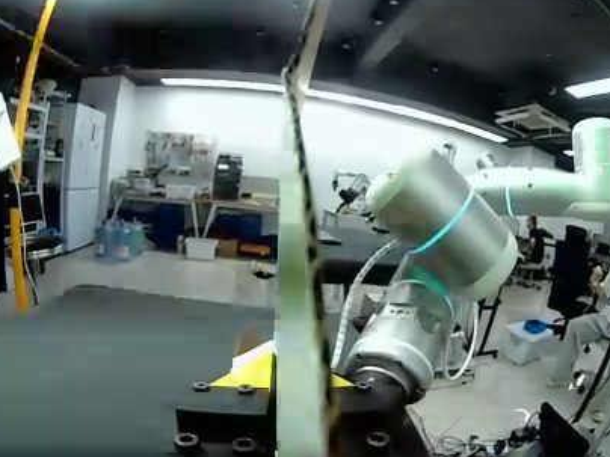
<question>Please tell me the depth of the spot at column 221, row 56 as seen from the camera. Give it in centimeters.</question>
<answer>Roughly 425.5 centimeters.</answer>
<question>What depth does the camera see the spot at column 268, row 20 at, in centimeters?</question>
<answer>About 357.4 centimeters from the camera.</answer>
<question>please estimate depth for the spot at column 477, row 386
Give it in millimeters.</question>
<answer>Maybe 1627 millimeters.</answer>
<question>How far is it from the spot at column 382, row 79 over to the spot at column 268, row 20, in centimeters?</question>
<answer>It's about 201.7 centimeters.</answer>
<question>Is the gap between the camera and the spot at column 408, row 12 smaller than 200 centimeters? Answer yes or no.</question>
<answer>no</answer>
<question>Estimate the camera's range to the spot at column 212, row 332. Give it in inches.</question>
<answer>Looks like 21.8 inches.</answer>
